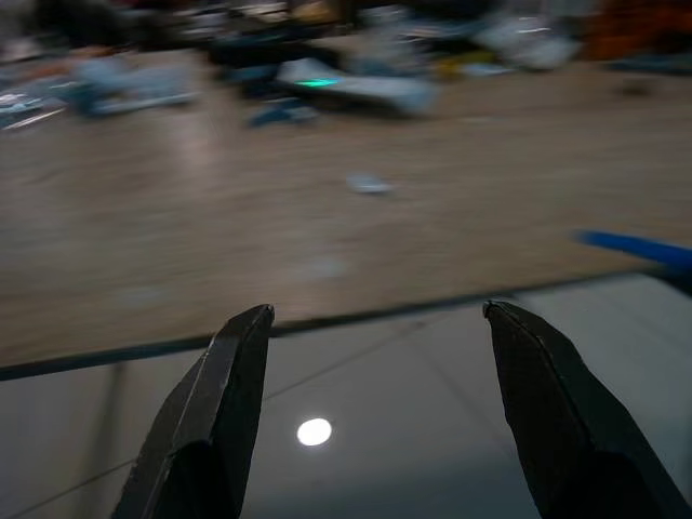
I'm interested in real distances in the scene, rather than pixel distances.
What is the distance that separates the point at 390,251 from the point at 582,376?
0.193m

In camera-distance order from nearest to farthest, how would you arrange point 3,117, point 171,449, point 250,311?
point 171,449
point 250,311
point 3,117

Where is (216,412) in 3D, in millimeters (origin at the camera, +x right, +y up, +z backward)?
(-21, -25, -70)

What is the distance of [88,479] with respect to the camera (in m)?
0.879

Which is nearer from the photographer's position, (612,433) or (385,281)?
(612,433)

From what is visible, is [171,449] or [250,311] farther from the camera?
[250,311]

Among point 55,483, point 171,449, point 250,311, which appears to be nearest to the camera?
point 171,449

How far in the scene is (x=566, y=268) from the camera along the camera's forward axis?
243 millimetres

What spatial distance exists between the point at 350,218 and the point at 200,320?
123 mm

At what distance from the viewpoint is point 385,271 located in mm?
253

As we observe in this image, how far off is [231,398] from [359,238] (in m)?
0.212

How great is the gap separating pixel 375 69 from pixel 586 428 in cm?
55.1

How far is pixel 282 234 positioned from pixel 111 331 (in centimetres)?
11.8

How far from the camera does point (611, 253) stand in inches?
9.77

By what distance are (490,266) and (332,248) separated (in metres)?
0.096

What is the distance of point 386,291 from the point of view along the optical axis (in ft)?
0.786

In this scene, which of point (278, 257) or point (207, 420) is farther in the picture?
point (278, 257)

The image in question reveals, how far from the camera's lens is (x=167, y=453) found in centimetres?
6.4

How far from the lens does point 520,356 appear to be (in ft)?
0.299

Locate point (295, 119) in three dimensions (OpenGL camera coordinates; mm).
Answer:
(-58, 152, -491)

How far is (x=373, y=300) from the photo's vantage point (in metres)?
0.235

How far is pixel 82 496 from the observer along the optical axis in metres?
0.854

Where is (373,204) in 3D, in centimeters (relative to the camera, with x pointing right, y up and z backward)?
(1.9, 3.7, -31.7)
